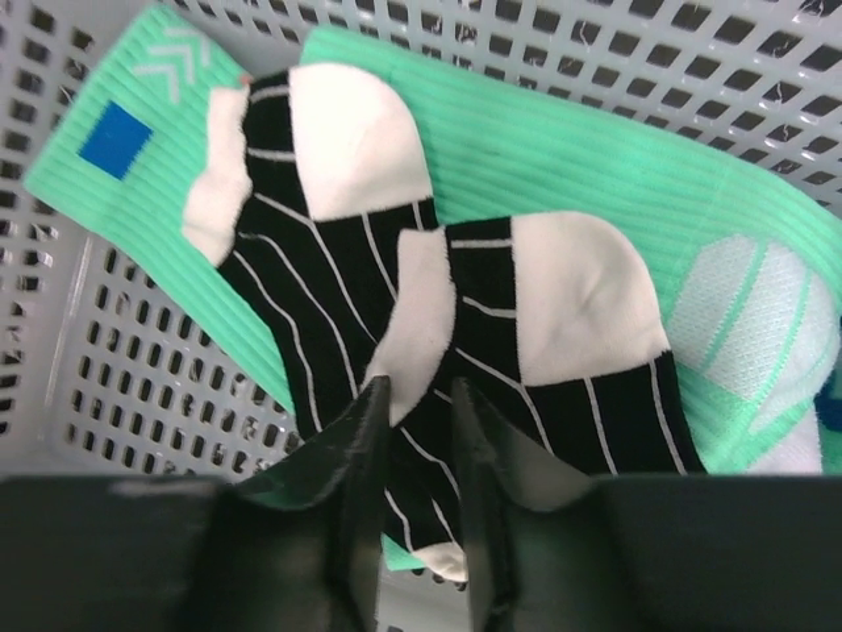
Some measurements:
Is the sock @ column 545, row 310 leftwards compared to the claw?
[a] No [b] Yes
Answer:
[a]
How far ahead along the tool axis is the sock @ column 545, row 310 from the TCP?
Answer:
0.015m.
